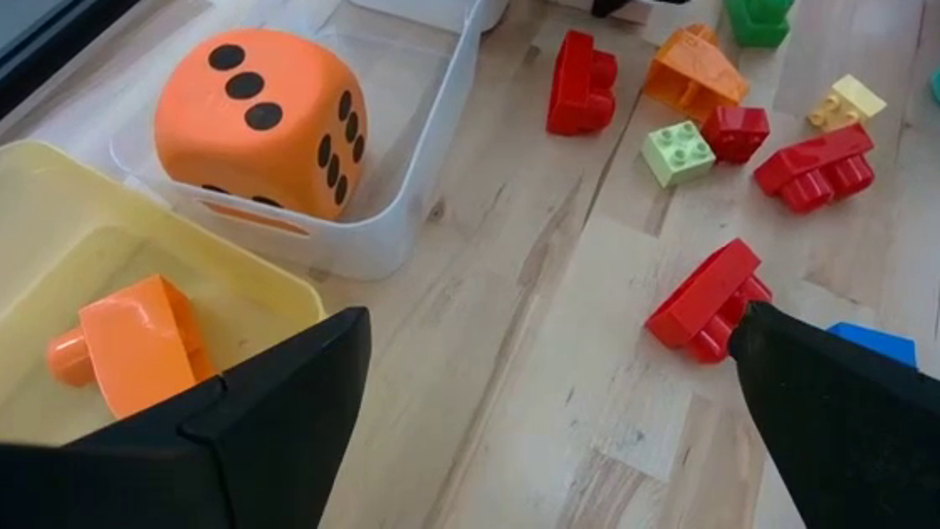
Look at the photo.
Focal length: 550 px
Compared with the jaws, is the yellow tray at (29, 261) on the left or the right? left
In your own frame, how far and which ways do you need to move to touch the orange block at (128, 343) in centimeters? Roughly is fine. Positive means right and down and forward. (-18, +8, +12)
i need the depth for the yellow tray at (29, 261)
Use centimeters. Roughly is fine. 30
